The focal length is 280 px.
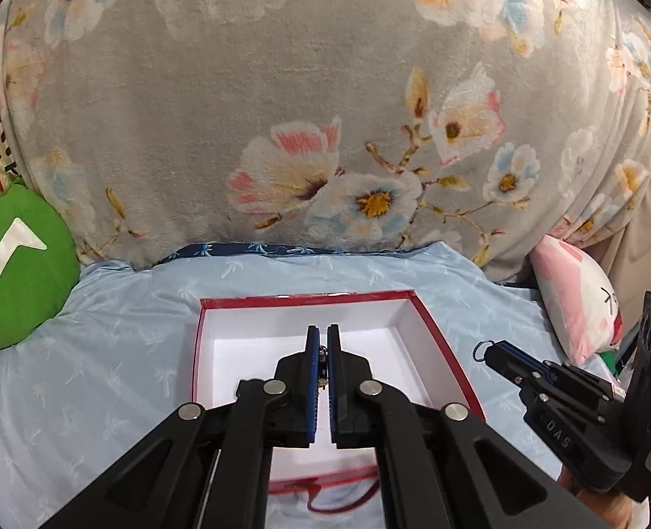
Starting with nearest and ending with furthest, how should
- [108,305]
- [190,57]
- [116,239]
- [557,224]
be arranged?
[190,57], [108,305], [116,239], [557,224]

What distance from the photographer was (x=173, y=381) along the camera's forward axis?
1.091ft

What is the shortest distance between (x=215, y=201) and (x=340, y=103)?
258mm

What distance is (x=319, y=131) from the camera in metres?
0.371

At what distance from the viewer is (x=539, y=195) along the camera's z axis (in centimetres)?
49.9

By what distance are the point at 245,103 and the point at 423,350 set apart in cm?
44.8

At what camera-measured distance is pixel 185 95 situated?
287 millimetres

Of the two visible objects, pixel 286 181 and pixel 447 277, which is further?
pixel 447 277

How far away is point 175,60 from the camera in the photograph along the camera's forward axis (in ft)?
0.808

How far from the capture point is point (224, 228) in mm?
489

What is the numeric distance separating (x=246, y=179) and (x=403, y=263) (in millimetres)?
357

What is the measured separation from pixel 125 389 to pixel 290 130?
45.2cm

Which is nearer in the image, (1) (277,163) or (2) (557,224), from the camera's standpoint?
(1) (277,163)

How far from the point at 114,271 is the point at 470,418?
614mm

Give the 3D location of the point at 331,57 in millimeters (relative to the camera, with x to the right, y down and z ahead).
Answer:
(9, -269, 286)

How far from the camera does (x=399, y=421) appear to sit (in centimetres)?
6.4

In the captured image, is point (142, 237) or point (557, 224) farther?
point (557, 224)

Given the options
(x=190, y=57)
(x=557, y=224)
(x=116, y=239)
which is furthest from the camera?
(x=557, y=224)

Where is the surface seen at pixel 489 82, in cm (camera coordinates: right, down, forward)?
(27.5, -30.4, 32.7)

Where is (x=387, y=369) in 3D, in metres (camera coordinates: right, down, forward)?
(0.099, 0.167, 0.411)

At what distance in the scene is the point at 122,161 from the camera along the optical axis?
13.01 inches

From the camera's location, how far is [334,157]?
41.3 centimetres

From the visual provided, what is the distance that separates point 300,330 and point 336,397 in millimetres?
360
